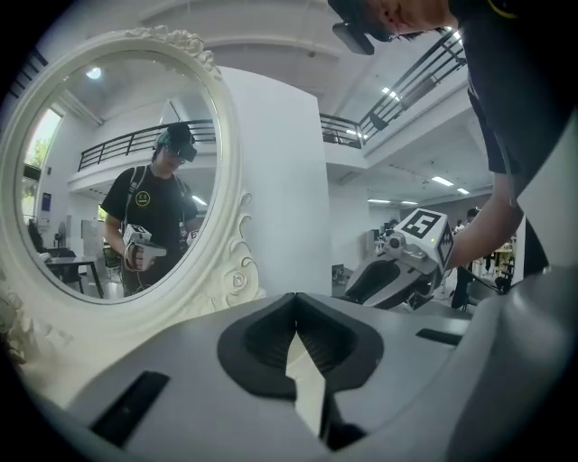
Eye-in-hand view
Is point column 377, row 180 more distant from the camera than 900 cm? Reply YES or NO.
NO.

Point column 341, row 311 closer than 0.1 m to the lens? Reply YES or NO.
YES.

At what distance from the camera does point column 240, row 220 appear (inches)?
13.4

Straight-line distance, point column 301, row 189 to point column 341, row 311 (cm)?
65.0

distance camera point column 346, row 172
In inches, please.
126.1

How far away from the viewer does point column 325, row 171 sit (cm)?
73.6

